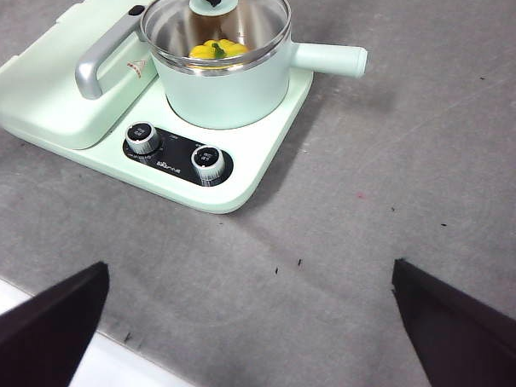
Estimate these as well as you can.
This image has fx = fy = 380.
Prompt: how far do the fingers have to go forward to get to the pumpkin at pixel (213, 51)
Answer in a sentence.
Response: The pumpkin at pixel (213, 51) lies ahead of the gripper tips, along the gripper axis, by 36.1 centimeters.

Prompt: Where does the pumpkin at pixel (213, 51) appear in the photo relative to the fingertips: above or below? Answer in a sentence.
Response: In the photo, the pumpkin at pixel (213, 51) is above the fingertips.

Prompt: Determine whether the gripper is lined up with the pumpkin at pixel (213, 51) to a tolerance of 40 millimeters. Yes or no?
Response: No.

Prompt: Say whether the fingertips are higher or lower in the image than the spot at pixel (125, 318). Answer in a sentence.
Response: The fingertips are higher in the image.

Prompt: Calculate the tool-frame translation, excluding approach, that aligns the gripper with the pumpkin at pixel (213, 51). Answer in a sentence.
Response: In the gripper frame, pointing the fingers straight at the pumpkin at pixel (213, 51) calls for a shift of 4.2 centimeters left and 5.1 centimeters up.

